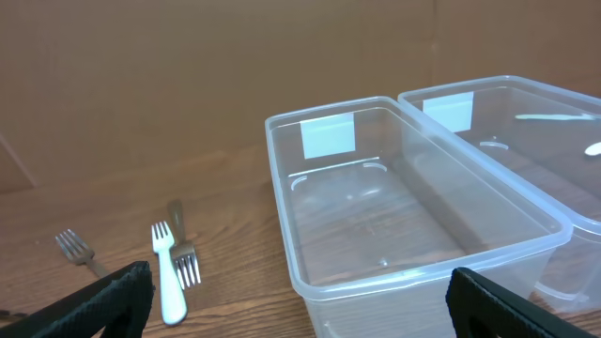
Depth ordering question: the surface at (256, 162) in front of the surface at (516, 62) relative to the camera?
Yes
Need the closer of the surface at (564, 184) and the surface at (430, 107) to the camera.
The surface at (564, 184)
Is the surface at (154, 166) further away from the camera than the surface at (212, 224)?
Yes
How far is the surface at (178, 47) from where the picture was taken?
20.2 inches
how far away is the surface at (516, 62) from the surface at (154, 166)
30.6 inches
